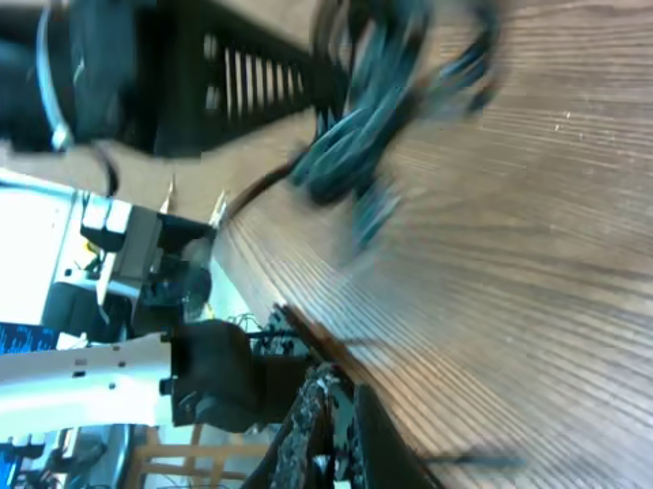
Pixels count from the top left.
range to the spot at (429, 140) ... 42 cm.
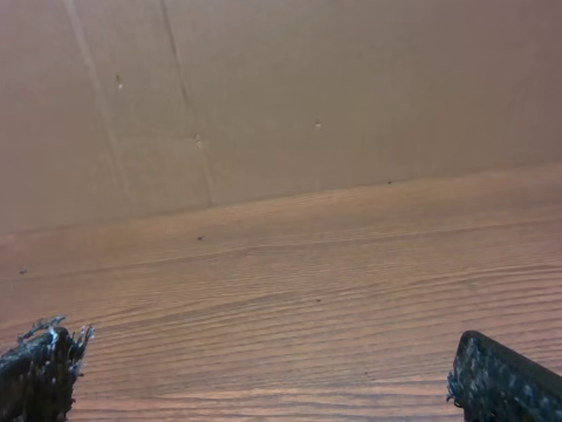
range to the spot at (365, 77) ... 55 cm.
